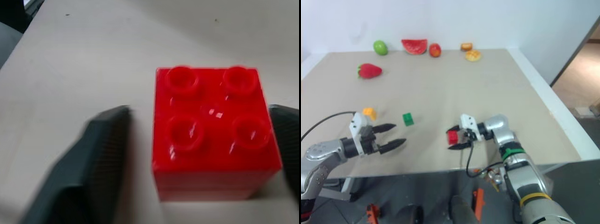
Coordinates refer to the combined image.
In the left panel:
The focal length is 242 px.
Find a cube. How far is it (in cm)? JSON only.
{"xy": [213, 125], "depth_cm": 6.7}
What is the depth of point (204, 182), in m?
0.069
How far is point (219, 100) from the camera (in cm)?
7.2
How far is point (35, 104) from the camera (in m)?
0.100
